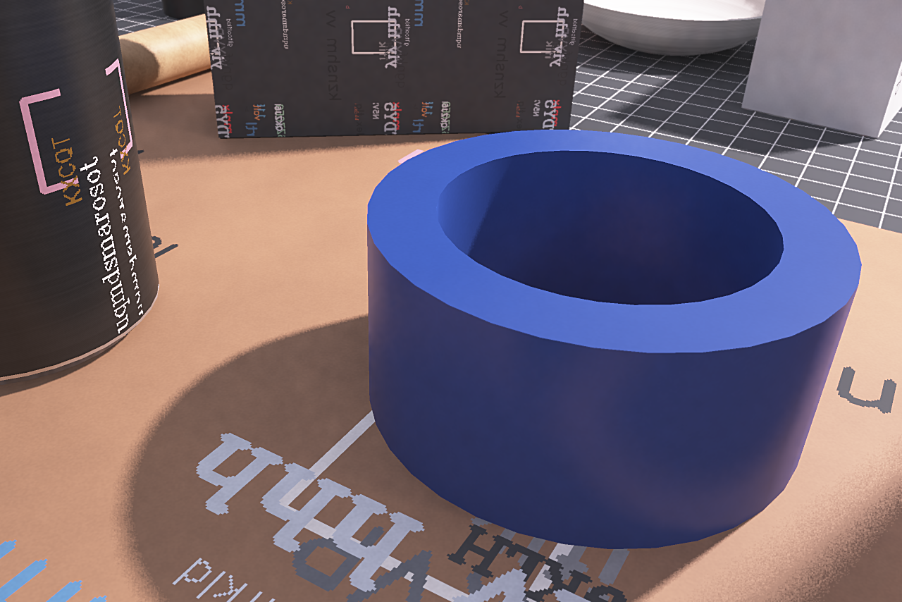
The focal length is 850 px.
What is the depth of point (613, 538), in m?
0.17
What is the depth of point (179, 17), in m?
0.51
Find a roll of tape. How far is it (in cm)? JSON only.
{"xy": [594, 376], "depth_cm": 14.9}
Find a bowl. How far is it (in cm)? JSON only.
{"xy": [673, 29], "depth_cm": 44.2}
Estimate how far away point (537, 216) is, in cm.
23.1
